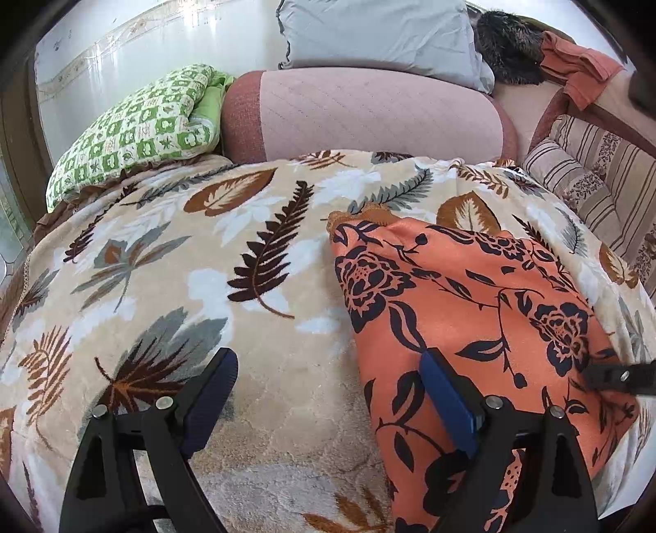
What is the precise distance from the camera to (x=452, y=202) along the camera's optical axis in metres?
0.330

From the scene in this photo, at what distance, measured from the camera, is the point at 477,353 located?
0.117 metres

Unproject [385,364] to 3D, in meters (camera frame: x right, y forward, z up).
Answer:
(0.031, 0.125, -0.043)

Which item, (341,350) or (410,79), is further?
(410,79)

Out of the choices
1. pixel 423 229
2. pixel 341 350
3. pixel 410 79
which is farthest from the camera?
pixel 410 79

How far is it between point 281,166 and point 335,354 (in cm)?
37.2

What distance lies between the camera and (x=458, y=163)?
0.411 metres

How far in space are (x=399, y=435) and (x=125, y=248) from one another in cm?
37.3

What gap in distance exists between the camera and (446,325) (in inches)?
5.09

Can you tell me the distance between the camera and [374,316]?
14.7 cm

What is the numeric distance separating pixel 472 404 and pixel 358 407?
0.314ft

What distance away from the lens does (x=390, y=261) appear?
18.2 centimetres

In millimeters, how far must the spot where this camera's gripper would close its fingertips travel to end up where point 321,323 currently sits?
68

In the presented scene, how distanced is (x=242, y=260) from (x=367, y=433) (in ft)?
0.650

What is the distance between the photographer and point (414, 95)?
0.441m

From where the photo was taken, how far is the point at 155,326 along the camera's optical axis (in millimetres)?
189

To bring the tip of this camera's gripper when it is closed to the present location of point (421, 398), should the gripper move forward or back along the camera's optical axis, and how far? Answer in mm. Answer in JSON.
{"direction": "back", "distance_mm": 27}

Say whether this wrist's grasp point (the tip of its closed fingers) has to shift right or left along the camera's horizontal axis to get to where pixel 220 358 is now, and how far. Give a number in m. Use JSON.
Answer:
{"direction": "left", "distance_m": 0.047}

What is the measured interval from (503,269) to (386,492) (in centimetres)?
20.1

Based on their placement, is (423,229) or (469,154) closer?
(423,229)

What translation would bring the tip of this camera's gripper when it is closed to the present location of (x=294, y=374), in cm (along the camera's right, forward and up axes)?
(-2.3, 3.7, -3.0)

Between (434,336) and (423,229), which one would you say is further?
(423,229)

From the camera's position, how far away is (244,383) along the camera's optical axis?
0.162 m

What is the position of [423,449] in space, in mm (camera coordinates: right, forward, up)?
(43, 88, -74)

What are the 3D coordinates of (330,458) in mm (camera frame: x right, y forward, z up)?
(2, 125, -106)

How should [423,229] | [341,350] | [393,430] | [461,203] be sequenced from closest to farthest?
1. [393,430]
2. [341,350]
3. [423,229]
4. [461,203]
